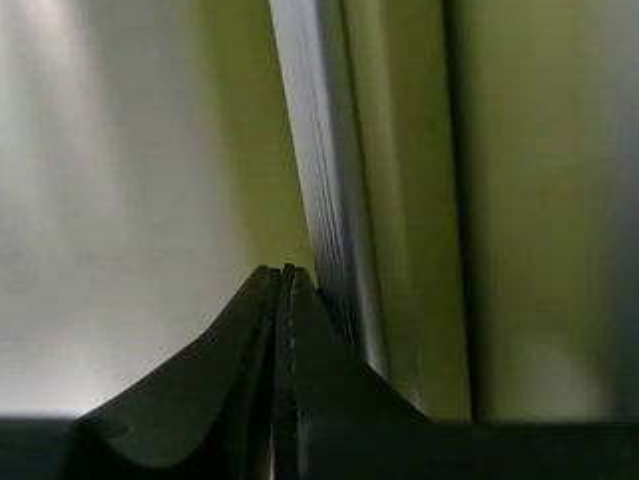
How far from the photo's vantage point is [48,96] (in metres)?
0.16

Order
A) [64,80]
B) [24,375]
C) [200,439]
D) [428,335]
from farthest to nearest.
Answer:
1. [24,375]
2. [64,80]
3. [428,335]
4. [200,439]

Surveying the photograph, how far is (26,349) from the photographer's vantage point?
18.3 centimetres

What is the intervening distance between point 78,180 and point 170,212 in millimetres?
23

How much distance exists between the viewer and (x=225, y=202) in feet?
0.63

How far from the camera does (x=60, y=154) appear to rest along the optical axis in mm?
169

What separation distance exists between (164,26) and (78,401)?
0.09 metres

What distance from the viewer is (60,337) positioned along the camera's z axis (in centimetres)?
18.6

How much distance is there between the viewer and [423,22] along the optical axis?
11.0 centimetres

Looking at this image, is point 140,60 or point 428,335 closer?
point 428,335

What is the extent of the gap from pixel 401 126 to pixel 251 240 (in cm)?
9.1

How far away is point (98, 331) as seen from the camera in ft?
0.62

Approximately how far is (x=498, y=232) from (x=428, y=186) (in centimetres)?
1.3

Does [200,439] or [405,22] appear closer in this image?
[200,439]

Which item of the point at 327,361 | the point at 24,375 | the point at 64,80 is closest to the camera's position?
the point at 327,361

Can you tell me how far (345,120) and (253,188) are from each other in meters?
0.08

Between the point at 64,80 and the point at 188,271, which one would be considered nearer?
the point at 64,80

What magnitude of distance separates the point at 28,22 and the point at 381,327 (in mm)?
94

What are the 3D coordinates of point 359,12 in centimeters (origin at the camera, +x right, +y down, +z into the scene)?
(0.5, -3.1, 10.7)

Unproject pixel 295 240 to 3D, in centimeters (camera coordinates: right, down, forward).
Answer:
(-0.6, 0.0, 20.2)

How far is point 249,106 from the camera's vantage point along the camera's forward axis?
0.18 meters

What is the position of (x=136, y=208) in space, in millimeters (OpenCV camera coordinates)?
(-43, -8, 182)

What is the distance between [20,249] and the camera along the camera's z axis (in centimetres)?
17.3
